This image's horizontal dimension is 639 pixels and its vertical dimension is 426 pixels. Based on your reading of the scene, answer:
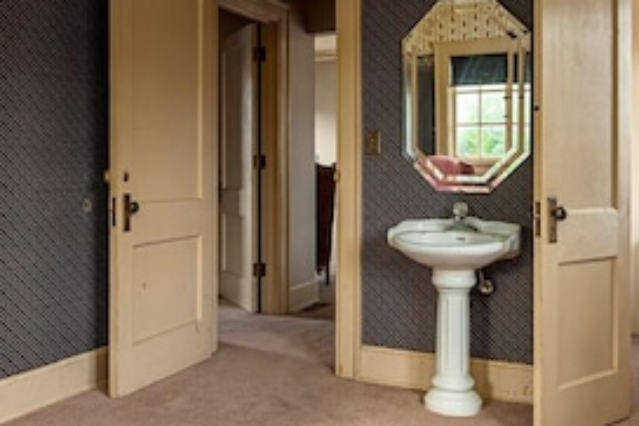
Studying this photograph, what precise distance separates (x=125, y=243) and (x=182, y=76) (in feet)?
3.17

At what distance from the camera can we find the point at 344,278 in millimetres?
3357

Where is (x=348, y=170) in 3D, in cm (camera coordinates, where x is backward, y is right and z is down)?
(-332, 15, -21)

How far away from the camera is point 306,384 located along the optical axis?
10.8 ft

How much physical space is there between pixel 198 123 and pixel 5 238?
47.3 inches

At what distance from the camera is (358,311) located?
11.0 ft

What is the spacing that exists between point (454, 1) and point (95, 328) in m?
2.35

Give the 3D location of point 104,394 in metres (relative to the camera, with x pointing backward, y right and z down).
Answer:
(-3.13, -1.02, 0.86)

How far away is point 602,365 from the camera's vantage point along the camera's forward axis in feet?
8.93

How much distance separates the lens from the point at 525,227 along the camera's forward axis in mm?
2994

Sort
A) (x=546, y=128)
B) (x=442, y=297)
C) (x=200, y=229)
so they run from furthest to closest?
(x=200, y=229) > (x=442, y=297) > (x=546, y=128)

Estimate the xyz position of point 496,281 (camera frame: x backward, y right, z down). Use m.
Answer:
(-3.06, 0.82, 0.31)

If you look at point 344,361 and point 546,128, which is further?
point 344,361

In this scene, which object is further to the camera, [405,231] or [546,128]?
[405,231]

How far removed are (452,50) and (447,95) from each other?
212 millimetres

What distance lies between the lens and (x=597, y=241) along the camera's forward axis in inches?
105

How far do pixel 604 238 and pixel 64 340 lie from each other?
2.44 m

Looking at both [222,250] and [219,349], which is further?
[222,250]

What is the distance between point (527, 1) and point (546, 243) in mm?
1196

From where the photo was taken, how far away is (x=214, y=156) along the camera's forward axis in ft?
12.3

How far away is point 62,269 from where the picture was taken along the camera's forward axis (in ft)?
10.1

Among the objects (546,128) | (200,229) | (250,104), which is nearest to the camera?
(546,128)

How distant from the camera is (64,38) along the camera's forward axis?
10.0ft
